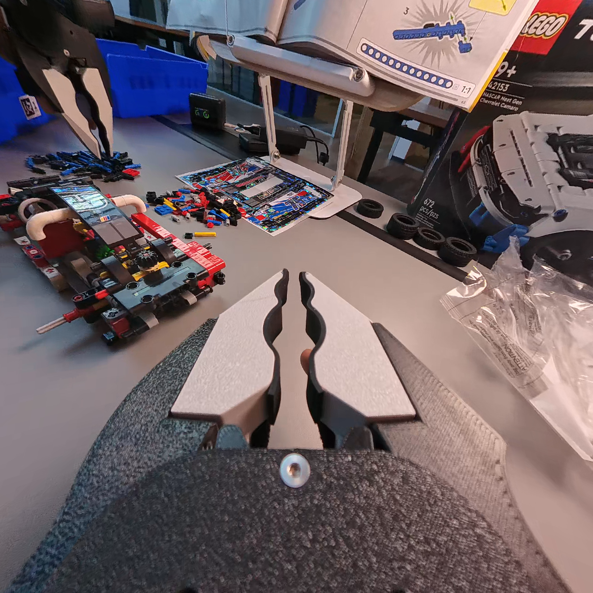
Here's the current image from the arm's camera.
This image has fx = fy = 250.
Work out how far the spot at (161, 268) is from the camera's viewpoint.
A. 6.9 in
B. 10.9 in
A. 6.9 in
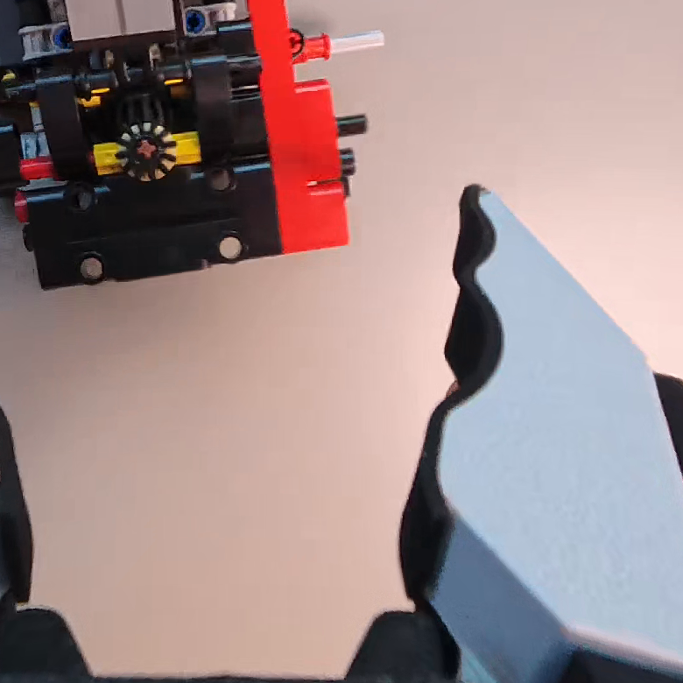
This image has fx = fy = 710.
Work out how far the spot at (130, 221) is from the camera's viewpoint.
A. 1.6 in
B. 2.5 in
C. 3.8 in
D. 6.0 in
D. 6.0 in
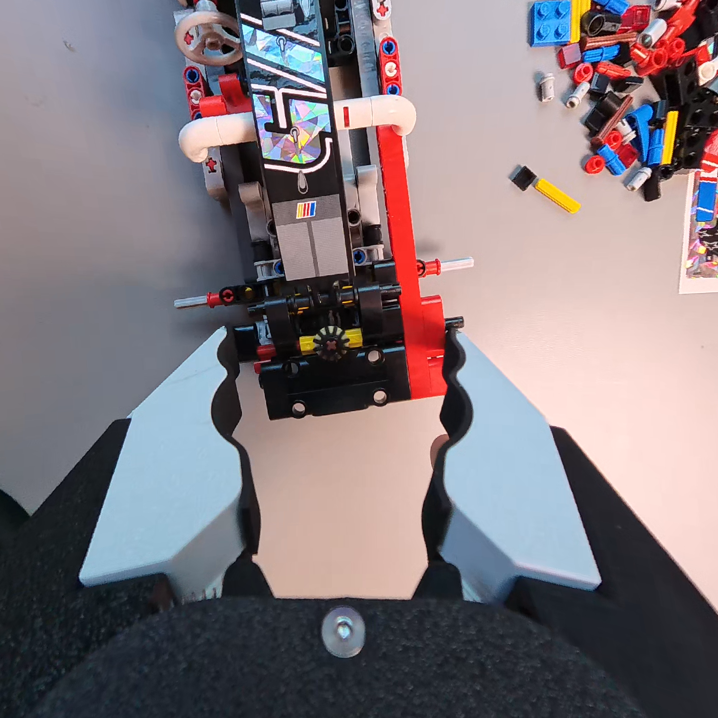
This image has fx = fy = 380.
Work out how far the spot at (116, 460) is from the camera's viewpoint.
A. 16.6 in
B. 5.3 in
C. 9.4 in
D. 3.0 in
D. 3.0 in
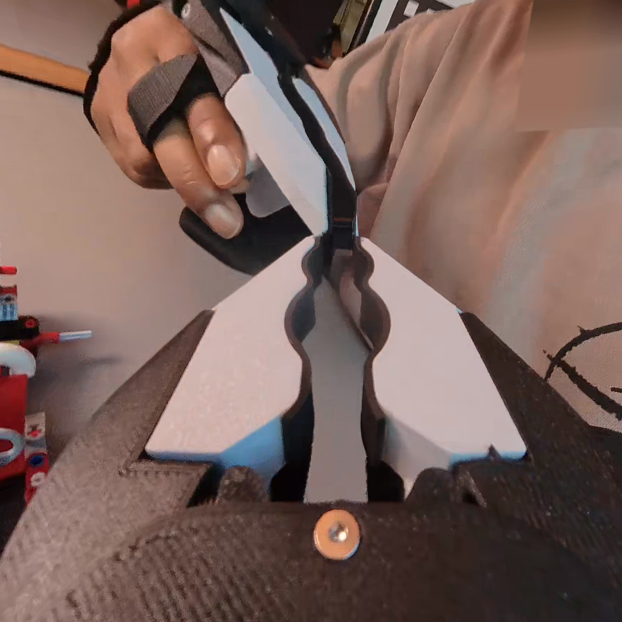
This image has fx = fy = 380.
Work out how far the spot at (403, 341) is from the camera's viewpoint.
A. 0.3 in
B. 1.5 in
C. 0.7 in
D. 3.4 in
D. 3.4 in
